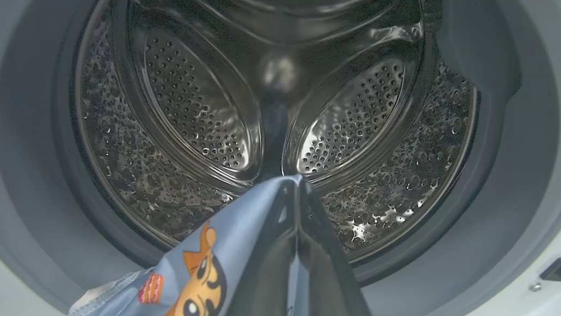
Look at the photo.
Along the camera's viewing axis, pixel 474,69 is 0.15 metres out.
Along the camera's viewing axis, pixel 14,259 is 0.16 metres out.
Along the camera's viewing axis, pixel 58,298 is 0.18 metres out.
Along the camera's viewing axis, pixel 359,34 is 0.41 metres out.
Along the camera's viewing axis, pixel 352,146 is 0.52 metres out.
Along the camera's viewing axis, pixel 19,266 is 0.16 metres out.
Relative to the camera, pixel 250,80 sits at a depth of 0.46 metres.
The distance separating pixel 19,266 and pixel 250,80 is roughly 0.37 metres.
